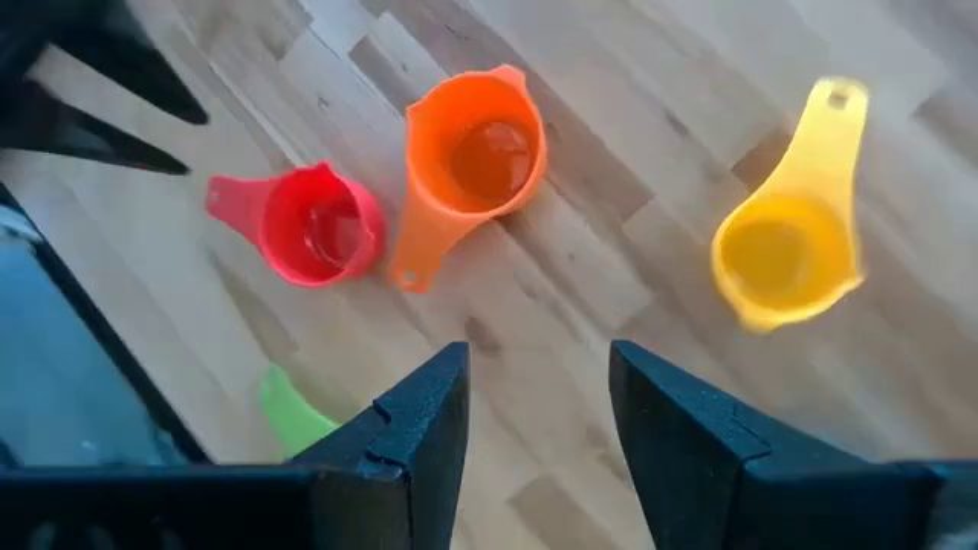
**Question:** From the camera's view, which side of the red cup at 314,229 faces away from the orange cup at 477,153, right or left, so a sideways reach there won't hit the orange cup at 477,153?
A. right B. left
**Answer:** B

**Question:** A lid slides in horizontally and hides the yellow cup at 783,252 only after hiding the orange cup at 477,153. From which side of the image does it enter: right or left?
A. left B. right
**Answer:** A

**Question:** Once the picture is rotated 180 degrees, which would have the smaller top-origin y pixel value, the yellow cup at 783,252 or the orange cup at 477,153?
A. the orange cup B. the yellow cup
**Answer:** B

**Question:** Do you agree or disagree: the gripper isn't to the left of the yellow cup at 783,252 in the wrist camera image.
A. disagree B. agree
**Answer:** A

